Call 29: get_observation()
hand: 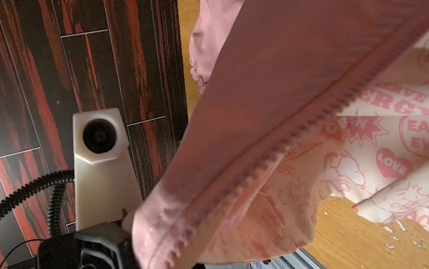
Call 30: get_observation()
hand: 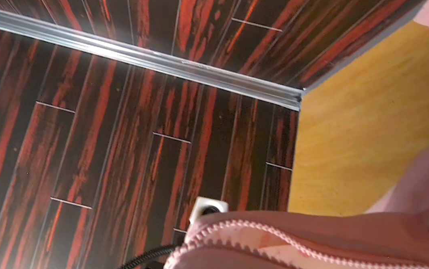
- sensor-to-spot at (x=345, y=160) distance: 57.8 cm
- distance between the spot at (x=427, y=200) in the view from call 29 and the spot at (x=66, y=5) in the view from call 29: 66.8 cm
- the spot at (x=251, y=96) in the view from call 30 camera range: 85.9 cm
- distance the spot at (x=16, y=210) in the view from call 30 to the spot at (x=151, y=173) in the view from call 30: 36.7 cm
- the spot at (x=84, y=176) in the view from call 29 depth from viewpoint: 16.6 cm
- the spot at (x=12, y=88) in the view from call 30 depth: 67.8 cm
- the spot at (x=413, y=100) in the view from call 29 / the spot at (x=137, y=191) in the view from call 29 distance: 19.7 cm
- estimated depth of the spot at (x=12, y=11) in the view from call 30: 67.7 cm
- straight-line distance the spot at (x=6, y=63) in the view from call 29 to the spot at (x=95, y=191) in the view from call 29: 55.8 cm
